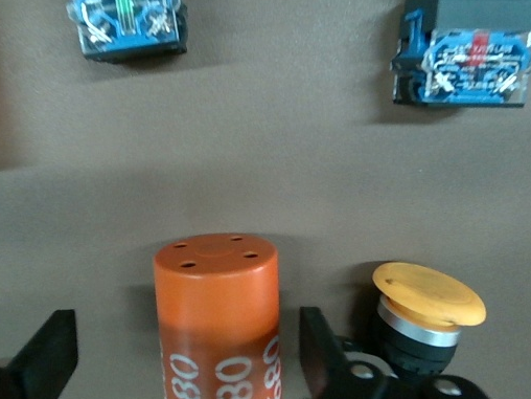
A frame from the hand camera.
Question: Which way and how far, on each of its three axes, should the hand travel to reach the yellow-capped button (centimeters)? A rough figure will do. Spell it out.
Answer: right: eight centimetres, up: one centimetre, back: two centimetres

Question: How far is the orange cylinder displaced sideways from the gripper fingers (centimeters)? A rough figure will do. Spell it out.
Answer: right: one centimetre

